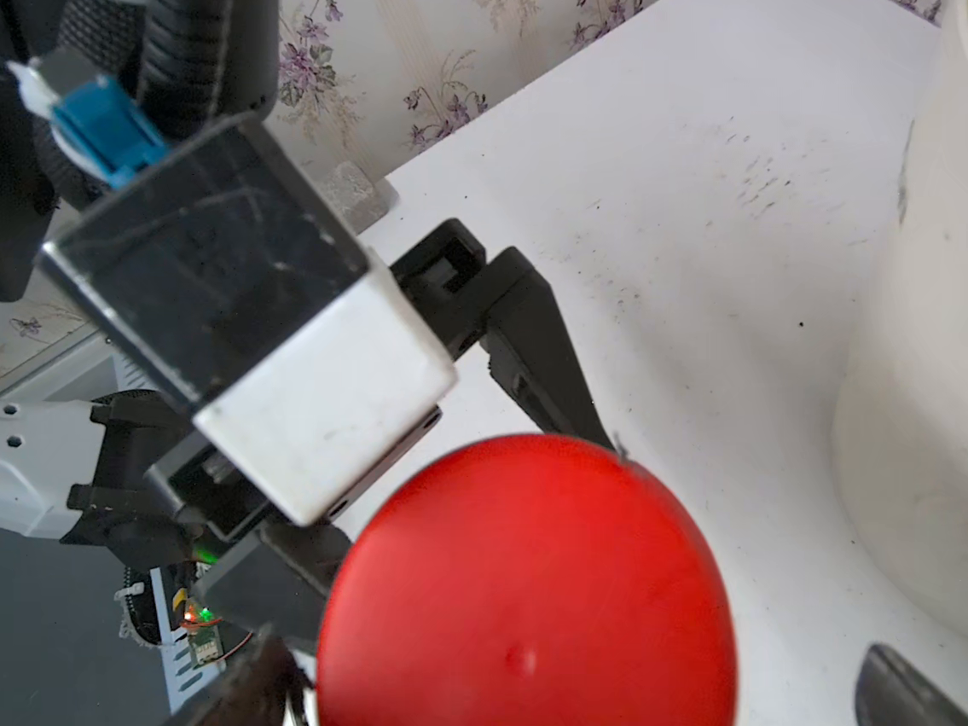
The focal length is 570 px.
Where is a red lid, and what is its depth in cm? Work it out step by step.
Position in the image: (528, 660)
Opposite edges: (319, 650), (734, 650)
Apparent size = 734 - 319 = 415 px
Real size ≈ 6.8 cm
Distance = focal length * real size / apparent size = 570 * 6.8 / 415 = 9.3 cm
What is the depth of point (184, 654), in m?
0.425
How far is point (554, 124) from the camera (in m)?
0.609
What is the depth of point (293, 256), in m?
0.089
